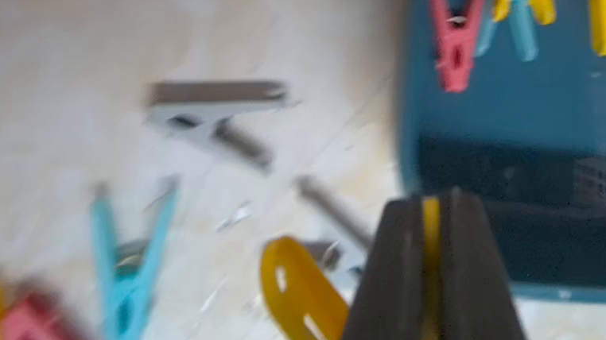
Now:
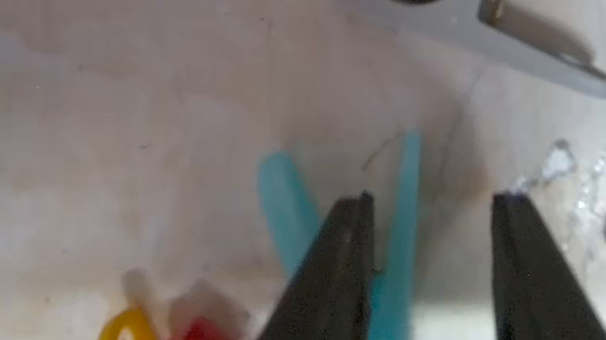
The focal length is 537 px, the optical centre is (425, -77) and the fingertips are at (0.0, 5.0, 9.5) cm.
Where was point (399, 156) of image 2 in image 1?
[163, 205]
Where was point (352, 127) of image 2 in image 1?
[141, 189]
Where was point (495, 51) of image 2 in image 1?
[219, 154]
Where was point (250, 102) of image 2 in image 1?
[92, 172]
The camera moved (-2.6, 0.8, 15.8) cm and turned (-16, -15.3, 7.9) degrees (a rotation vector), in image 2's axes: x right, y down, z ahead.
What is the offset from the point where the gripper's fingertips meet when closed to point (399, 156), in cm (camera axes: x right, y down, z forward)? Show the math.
Same point in image 1: (163, 205)
Lens distortion: small, but non-square pixels can throw off triangulation
Depth ~ 10.7 cm
Right of the camera ~ -0.5 cm
Down from the camera ~ 4.4 cm
From the fingertips = (right, down, depth) - fingertips = (-0.5, 4.4, 10.7) - (0.0, 5.0, 9.5) = (-0.5, -0.6, 1.2) cm
Between the fingers? maybe
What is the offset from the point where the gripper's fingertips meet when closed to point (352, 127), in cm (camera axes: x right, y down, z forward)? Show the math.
Same point in image 1: (141, 189)
Lens distortion: small, but non-square pixels can throw off triangulation
Depth ~ 10.7 cm
Right of the camera ~ -1.4 cm
Down from the camera ~ 3.8 cm
From the fingertips = (right, down, depth) - fingertips = (-1.4, 3.8, 10.7) - (0.0, 5.0, 9.5) = (-1.4, -1.2, 1.2) cm
Between the fingers? no
